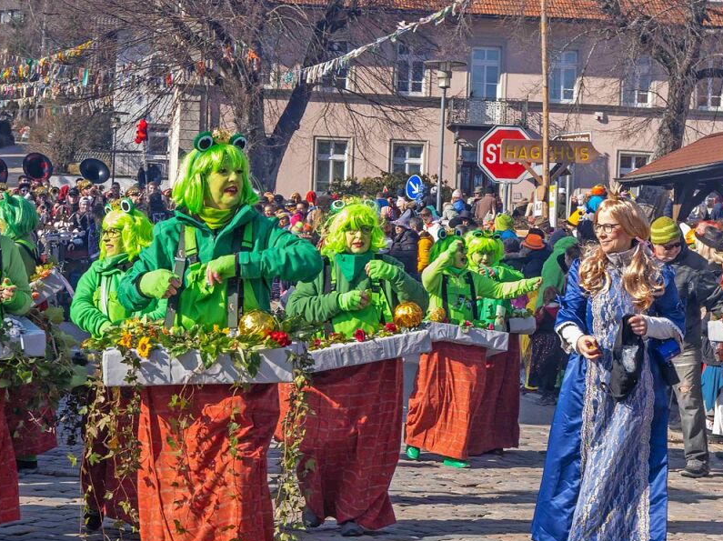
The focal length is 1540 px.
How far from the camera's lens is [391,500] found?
9208 mm

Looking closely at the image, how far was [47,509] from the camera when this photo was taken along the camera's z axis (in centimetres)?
858

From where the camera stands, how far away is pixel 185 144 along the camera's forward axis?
46077 millimetres

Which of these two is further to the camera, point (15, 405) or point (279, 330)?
point (15, 405)

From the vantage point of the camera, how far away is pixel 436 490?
32.1 ft

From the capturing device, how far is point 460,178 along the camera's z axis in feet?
176

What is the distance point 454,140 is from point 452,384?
43.1 m

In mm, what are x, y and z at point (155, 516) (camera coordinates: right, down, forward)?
(-780, 931, 5838)

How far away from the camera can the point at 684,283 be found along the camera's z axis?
1060 centimetres

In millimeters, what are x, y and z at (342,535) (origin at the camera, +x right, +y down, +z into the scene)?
(-98, 1362, 7905)

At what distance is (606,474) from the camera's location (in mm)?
7138

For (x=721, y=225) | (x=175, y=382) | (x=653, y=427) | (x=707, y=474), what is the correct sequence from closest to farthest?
1. (x=175, y=382)
2. (x=653, y=427)
3. (x=707, y=474)
4. (x=721, y=225)

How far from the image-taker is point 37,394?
24.1 feet

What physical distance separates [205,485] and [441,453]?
5525 mm

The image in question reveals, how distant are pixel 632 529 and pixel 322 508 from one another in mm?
1781

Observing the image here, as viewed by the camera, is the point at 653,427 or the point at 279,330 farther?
the point at 653,427

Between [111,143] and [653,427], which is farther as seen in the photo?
[111,143]

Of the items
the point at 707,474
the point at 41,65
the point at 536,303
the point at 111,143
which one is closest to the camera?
the point at 707,474

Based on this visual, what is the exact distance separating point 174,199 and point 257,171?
30469 mm

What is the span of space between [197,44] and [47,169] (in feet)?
40.7

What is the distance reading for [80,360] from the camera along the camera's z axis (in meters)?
8.05

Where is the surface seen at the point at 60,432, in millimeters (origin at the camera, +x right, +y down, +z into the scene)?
(-2325, 1251, 11966)

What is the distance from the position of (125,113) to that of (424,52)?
7113 mm
